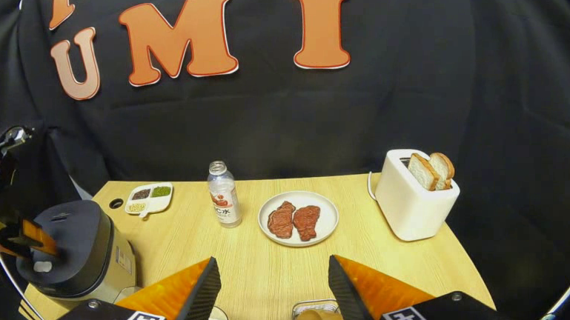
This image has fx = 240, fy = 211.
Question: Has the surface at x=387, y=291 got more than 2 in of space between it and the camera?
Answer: yes

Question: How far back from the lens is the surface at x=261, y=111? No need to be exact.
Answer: 27 in

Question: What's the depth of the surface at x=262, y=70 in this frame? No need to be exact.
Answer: 24 in

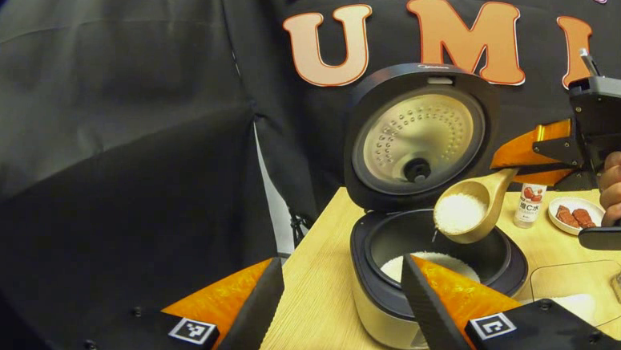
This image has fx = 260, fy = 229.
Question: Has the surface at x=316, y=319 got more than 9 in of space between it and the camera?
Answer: yes

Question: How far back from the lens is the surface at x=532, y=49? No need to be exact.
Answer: 17 in

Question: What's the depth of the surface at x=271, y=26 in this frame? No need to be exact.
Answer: 32 in

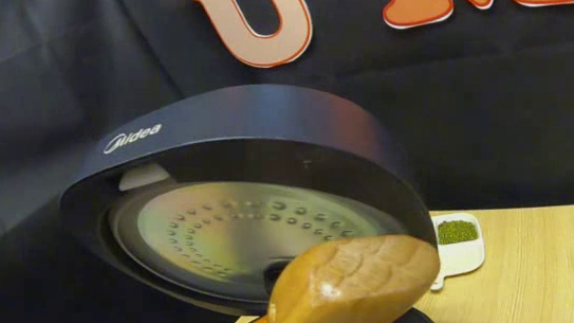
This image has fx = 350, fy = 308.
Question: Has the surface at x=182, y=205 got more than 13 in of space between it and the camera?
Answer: no

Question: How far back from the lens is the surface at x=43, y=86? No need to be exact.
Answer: 28 in

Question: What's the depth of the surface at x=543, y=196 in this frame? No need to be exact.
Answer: 20 in

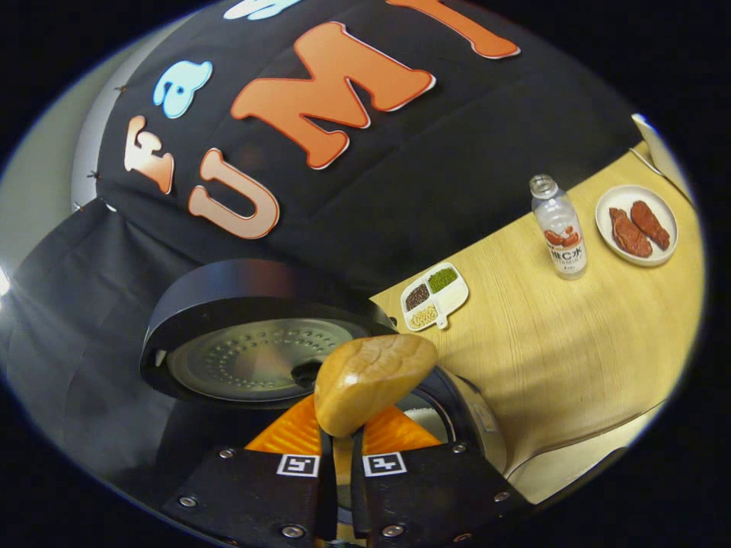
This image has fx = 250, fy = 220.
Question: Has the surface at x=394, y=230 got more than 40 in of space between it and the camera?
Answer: no

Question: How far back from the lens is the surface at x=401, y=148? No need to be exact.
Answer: 18 in

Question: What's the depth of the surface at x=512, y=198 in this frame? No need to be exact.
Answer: 19 in

